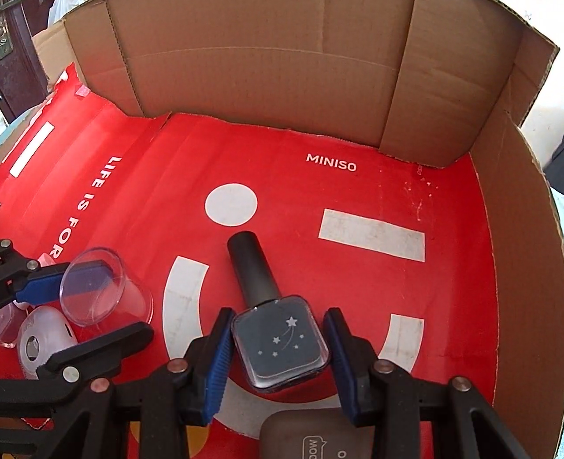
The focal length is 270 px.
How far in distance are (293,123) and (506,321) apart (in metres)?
0.186

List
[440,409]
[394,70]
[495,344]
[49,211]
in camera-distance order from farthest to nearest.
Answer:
1. [49,211]
2. [394,70]
3. [495,344]
4. [440,409]

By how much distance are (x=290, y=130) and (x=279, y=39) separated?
0.073 meters

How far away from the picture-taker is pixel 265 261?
12.8 cm

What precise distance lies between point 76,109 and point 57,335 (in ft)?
0.690

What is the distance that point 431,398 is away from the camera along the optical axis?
6.1 centimetres

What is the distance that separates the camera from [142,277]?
0.133 metres

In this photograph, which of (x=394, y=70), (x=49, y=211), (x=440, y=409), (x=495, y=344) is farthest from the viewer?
(x=49, y=211)

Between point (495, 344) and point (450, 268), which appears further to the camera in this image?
point (450, 268)

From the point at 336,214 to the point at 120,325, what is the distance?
0.133m

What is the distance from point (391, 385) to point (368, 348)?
22 mm

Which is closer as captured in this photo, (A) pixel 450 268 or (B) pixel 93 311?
(B) pixel 93 311

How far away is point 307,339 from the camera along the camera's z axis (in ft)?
0.323

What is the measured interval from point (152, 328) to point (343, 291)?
98 mm

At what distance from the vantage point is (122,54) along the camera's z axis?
0.533ft

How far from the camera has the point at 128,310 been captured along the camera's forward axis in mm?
103

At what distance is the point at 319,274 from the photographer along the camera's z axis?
5.49 inches

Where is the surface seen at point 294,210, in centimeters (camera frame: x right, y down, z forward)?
(0.7, -1.1, 16.1)

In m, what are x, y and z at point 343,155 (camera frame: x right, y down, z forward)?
(0.044, -0.053, 0.185)

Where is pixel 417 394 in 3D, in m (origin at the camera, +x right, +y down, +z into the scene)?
(0.039, 0.047, 0.060)

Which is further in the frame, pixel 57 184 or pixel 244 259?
pixel 57 184

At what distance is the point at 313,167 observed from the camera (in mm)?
179

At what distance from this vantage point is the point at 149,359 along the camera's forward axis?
111 millimetres
